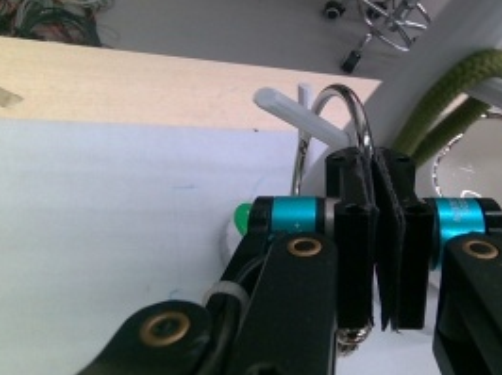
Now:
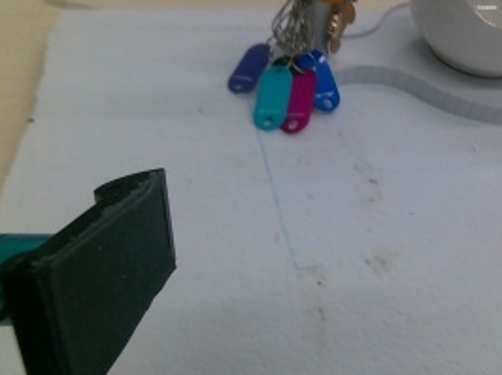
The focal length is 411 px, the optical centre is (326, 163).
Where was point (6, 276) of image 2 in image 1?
on the gripper
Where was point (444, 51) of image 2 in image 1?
hidden
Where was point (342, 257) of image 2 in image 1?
out of view
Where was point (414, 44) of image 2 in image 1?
hidden
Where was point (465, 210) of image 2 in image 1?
out of view
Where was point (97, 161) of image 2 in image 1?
out of view
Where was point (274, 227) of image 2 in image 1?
out of view
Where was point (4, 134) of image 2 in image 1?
out of view
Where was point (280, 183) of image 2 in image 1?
out of view
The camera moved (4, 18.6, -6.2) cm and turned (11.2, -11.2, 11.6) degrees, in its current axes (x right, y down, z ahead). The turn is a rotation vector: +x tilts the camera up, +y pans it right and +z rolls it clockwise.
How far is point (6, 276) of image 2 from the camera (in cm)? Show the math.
Match in image 1: it moves with the camera, so can't triangulate
Estimated depth: about 5.2 cm
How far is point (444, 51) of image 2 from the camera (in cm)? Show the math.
Match in image 1: hidden, so can't triangulate
Estimated depth: about 30.9 cm
